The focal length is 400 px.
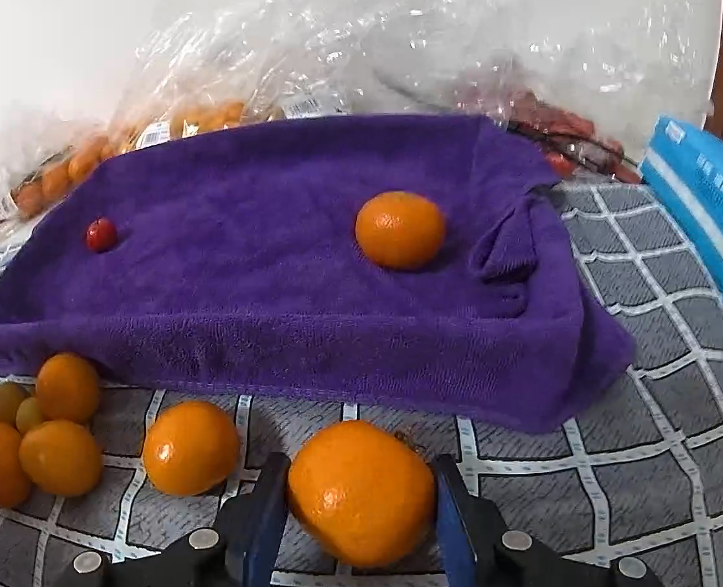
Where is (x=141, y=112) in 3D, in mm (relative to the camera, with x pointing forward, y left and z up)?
(350, 231, 206)

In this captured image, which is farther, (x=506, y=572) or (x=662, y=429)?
(x=662, y=429)

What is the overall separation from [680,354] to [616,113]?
271mm

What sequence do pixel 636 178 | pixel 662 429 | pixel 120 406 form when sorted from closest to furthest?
pixel 662 429, pixel 120 406, pixel 636 178

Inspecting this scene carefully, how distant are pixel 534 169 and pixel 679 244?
0.340ft

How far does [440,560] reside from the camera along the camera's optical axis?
9.8cm

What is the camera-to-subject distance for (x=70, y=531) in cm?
10.6

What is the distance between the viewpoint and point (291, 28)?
0.963ft

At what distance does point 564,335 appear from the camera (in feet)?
0.39

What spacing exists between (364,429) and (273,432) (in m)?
0.05

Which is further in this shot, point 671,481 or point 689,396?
point 689,396

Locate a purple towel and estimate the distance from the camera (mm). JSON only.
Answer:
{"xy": [249, 286], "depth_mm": 193}

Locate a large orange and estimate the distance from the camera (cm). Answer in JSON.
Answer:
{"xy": [363, 493], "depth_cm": 8.6}

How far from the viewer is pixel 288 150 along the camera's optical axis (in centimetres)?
28.2

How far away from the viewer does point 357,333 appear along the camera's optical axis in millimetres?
127

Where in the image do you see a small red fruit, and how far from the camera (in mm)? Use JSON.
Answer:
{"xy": [101, 234], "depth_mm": 232}

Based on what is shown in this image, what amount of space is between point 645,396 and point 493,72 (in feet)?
0.79

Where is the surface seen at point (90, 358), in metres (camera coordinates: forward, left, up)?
(0.146, 0.121, -0.024)

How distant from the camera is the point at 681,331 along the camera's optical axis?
14.8 centimetres

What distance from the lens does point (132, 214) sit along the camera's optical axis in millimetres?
270
